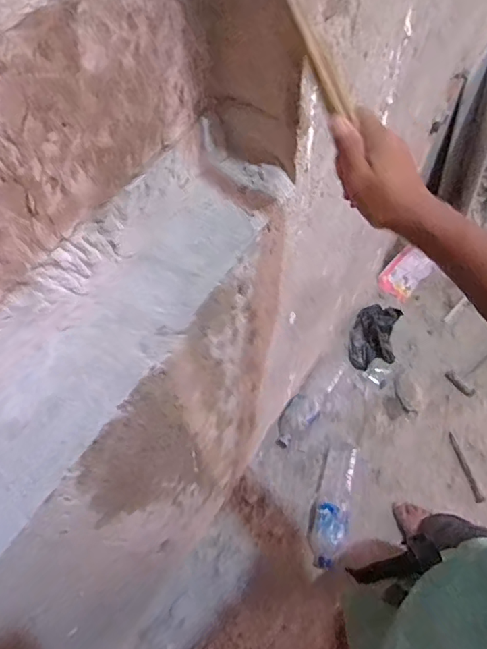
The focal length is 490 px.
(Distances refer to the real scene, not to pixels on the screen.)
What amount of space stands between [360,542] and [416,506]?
0.183 m

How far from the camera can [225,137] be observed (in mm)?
610

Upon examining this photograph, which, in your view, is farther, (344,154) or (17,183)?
(344,154)

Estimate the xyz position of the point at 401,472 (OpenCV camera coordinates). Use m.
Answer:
(0.438, 0.410, 1.368)

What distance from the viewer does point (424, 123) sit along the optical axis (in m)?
1.188

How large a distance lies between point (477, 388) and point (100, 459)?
1.259 m

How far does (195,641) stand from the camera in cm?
117.7

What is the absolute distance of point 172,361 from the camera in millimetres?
551

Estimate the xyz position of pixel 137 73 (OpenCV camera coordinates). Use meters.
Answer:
(-0.098, -0.232, 0.457)

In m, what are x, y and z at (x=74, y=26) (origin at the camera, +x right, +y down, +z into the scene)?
(-0.131, -0.231, 0.382)

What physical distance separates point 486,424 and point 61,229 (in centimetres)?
134.5

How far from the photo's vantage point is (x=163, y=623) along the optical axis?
1.176m

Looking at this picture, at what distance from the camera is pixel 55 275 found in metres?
0.491

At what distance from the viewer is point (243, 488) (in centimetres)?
133.9

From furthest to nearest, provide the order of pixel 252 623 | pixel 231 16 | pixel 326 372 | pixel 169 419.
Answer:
pixel 326 372 → pixel 252 623 → pixel 169 419 → pixel 231 16

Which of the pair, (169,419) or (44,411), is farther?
(169,419)

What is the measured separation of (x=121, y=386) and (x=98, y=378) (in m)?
0.026

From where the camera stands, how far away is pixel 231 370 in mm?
768

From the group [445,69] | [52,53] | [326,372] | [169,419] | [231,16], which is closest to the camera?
[52,53]

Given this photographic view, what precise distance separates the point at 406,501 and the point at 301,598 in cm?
37.3

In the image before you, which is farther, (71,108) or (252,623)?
(252,623)

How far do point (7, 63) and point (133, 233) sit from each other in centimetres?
23.3

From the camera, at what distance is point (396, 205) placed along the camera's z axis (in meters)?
0.459
